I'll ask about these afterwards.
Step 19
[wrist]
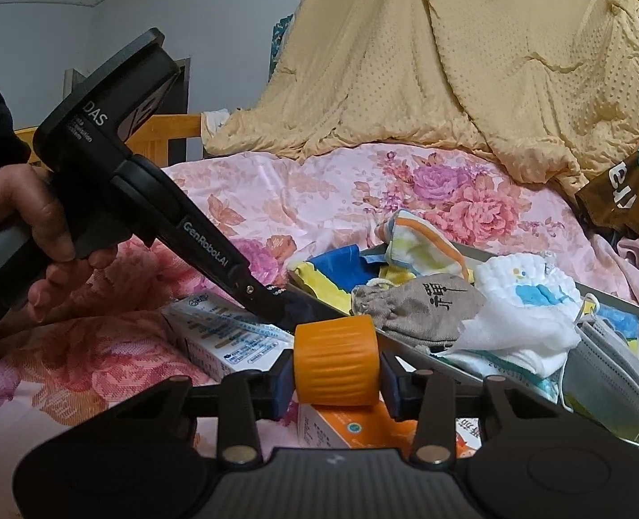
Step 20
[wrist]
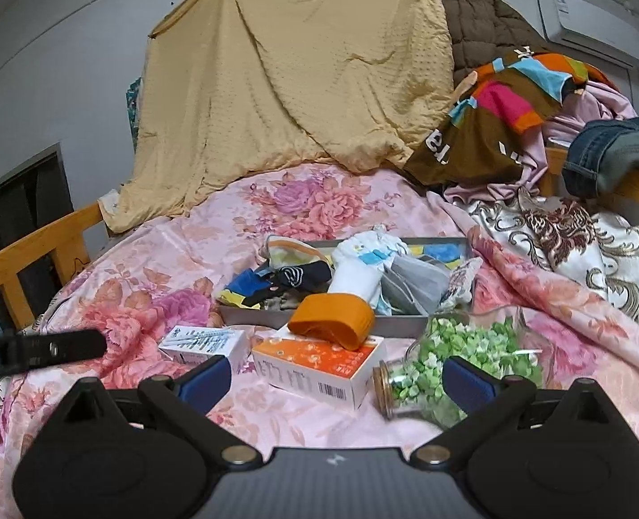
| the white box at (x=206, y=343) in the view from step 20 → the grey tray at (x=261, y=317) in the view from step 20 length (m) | 0.089 |
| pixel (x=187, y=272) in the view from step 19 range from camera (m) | 0.312 |
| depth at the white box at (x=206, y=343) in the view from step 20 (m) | 0.381 |
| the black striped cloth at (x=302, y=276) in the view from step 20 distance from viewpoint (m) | 0.433 |
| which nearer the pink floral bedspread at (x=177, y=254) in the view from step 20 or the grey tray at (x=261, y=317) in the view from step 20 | grey tray |
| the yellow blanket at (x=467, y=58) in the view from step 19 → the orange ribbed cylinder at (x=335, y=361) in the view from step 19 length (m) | 0.989 |
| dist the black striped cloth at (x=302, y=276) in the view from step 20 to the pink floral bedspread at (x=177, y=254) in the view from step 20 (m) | 0.358 |
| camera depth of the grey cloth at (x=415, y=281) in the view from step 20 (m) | 0.400 |
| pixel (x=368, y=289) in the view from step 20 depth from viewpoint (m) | 0.387 |
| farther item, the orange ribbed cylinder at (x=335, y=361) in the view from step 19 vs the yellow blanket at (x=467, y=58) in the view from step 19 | yellow blanket |
